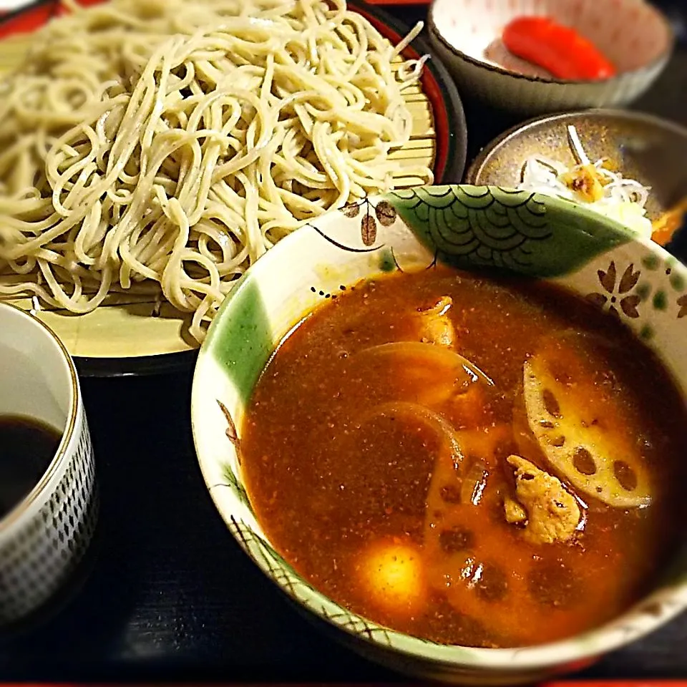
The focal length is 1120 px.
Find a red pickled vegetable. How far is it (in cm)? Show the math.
Position in the image: (556, 49)
Opposite edges: (506, 26), (615, 74)
Apparent size = sqrt((615 - 506)^2 + (74 - 26)^2) = 119 px
Real size ≈ 5.2 cm
Depth = focal length * real size / apparent size = 1120 * 5.2 / 119 = 48.9 cm
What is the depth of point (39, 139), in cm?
43.4
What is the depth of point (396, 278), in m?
0.366
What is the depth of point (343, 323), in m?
0.359
